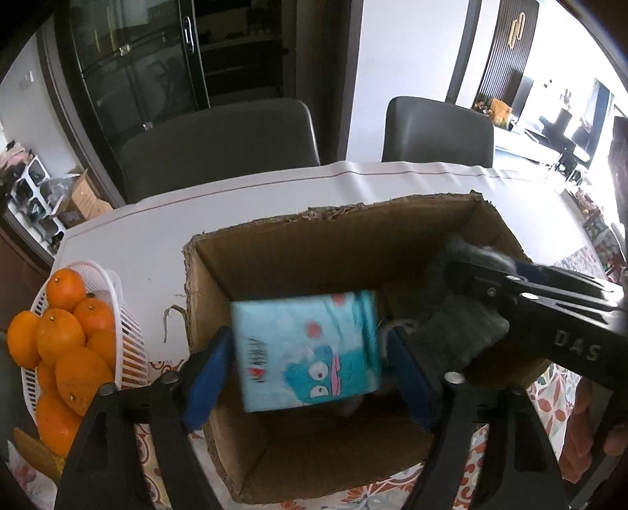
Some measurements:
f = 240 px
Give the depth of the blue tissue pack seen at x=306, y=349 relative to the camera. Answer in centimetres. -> 9.9 cm.
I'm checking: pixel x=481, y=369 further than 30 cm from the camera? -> No.
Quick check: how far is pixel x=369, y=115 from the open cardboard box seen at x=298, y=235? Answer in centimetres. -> 129.5 cm.
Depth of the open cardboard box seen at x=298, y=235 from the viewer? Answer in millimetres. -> 153 mm.
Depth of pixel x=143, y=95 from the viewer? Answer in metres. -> 0.764 m.
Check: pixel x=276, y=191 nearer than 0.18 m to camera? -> No.
